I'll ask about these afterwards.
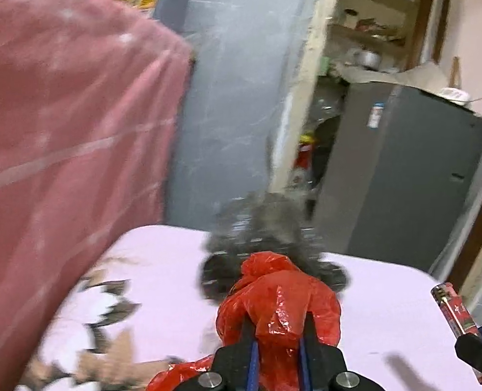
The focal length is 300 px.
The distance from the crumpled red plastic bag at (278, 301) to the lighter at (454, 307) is 0.140m.
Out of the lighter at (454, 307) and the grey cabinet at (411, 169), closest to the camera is the lighter.
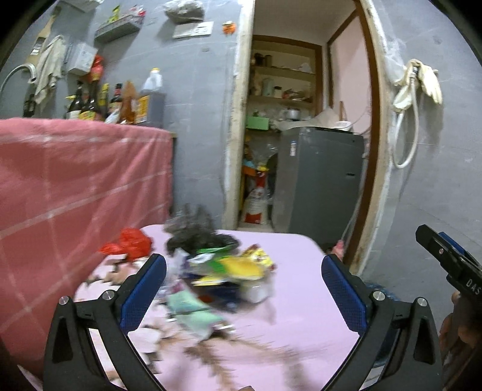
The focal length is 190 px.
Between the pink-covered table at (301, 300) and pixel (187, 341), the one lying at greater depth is the pink-covered table at (301, 300).
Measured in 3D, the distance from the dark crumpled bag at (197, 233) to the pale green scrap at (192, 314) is 0.165m.
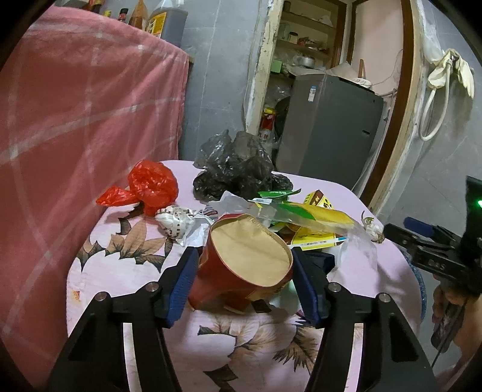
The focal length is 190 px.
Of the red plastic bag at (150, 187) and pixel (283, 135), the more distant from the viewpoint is pixel (283, 135).
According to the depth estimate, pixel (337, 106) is 0.831m from the camera.
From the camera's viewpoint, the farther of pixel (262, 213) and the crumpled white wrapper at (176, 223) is the crumpled white wrapper at (176, 223).
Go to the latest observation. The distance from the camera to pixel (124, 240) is 0.168m.
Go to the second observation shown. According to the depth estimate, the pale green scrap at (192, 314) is 0.175m from the camera.
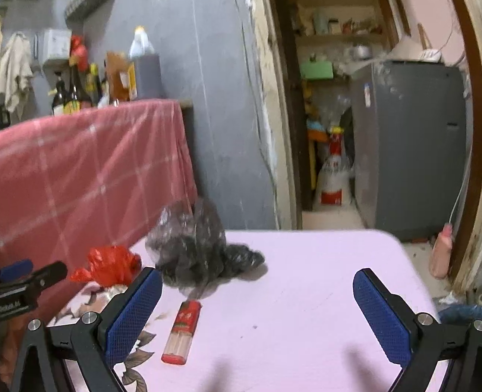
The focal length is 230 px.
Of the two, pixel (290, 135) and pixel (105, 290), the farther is pixel (290, 135).
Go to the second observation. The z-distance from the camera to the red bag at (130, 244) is 0.259m.
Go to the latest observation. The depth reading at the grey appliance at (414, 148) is 0.737m.
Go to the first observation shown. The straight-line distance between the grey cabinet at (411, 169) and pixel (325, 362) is 1.093m.
